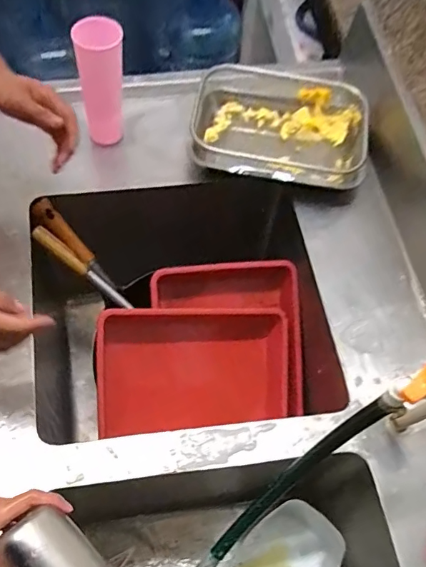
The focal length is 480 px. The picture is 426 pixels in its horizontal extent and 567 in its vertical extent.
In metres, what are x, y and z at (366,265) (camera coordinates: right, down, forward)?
(0.244, -0.013, 0.838)

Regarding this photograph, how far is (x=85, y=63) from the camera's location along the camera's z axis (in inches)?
32.93

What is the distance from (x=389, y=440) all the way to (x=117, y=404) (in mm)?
444

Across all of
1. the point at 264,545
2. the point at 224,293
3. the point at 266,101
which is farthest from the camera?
the point at 266,101

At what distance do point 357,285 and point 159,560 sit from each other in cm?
59.2

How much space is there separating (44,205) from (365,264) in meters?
0.544

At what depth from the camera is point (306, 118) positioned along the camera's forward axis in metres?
0.993

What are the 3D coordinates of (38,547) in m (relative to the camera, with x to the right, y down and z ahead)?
(-0.162, 0.243, 0.385)

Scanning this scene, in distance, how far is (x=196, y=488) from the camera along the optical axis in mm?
844

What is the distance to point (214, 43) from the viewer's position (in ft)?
6.647

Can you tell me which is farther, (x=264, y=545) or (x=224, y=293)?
(x=224, y=293)

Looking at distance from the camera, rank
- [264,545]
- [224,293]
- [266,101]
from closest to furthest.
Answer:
[264,545] → [224,293] → [266,101]

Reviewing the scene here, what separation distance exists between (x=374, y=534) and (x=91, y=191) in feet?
2.437

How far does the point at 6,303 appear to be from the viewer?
1.721 ft

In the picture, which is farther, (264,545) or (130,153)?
(130,153)

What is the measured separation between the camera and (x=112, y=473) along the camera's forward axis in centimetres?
59.7

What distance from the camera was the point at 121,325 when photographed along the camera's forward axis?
0.796 metres

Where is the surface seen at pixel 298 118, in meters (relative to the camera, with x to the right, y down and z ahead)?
(0.146, -0.272, 0.994)

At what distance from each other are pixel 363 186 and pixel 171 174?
0.328 meters

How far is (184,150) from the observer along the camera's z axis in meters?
0.935

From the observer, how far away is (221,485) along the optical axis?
85.3cm

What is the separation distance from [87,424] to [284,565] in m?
0.473

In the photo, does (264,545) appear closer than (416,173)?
Yes
